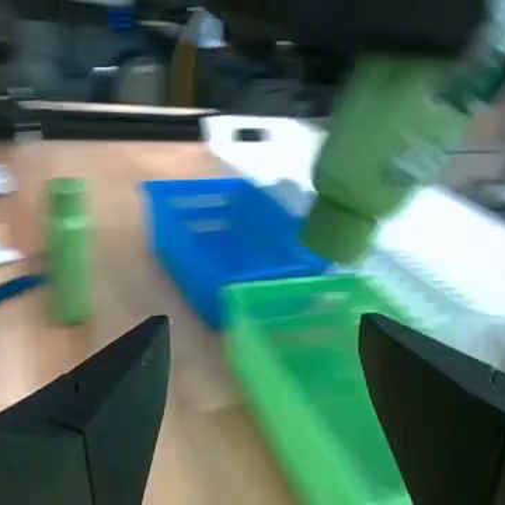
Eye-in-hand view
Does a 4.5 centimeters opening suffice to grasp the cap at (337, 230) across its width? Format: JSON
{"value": true}
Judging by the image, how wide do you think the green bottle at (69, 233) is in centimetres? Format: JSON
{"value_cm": 2.5}
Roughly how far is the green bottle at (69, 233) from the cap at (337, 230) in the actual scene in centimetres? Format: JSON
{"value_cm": 19.1}
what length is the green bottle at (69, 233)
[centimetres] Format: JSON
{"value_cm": 9.8}
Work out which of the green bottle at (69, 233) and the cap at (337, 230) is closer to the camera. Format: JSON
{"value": "cap"}
